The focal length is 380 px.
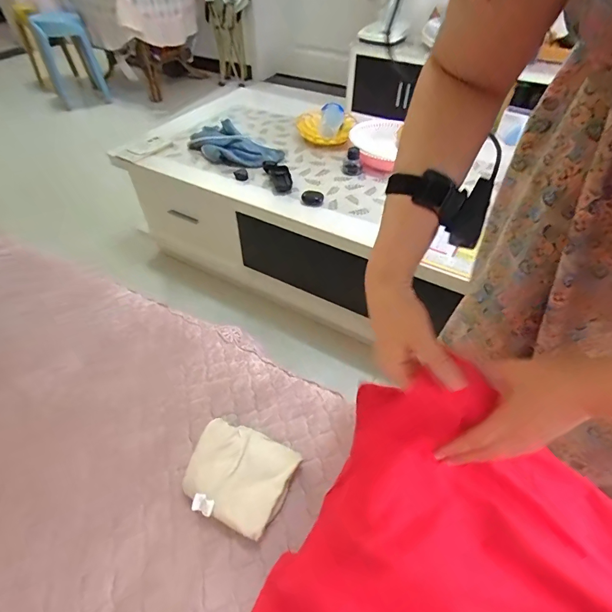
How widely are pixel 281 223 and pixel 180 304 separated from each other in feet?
2.23

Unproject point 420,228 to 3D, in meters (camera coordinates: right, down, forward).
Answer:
(0.118, -0.080, 0.394)

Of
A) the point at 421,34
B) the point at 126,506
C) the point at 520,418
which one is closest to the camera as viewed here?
the point at 520,418

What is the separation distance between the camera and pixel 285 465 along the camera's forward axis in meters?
0.53

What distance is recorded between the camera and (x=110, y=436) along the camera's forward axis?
596 mm

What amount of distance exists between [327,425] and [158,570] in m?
0.29

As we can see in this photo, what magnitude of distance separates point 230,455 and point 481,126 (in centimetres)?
50.1

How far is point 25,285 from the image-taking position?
0.85 m

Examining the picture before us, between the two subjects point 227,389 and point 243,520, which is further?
point 227,389

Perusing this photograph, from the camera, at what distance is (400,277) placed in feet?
1.30

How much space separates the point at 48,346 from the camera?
28.53 inches

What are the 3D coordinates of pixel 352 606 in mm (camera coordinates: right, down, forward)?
(47, 305, 386)

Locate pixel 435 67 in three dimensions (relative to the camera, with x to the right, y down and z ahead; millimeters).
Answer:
(125, -231, 370)

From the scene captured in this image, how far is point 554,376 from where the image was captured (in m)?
0.35

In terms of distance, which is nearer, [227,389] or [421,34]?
[227,389]

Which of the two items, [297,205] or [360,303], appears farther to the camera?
[360,303]

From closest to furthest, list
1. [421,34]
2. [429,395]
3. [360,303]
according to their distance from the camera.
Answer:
[429,395] < [360,303] < [421,34]

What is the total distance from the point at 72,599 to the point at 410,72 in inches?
96.68

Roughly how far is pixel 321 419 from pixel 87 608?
36.9 centimetres

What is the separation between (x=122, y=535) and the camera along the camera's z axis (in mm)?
504

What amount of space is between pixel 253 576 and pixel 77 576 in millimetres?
215

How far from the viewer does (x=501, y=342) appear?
1.868ft

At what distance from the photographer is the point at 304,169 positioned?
1148mm
